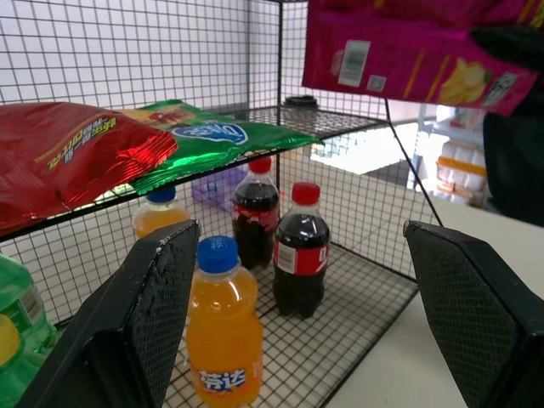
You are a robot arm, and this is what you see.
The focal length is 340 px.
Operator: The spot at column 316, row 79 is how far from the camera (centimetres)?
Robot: The spot at column 316, row 79 sits about 31.9 cm away.
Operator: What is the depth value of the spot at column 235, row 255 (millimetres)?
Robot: I'd estimate 247 mm.
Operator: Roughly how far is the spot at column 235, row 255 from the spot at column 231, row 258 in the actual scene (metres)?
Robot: ~0.005 m
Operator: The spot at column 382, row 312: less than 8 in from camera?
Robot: No.
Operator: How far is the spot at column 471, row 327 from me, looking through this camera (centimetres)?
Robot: 7.0 cm.
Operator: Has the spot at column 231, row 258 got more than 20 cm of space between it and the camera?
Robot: Yes.
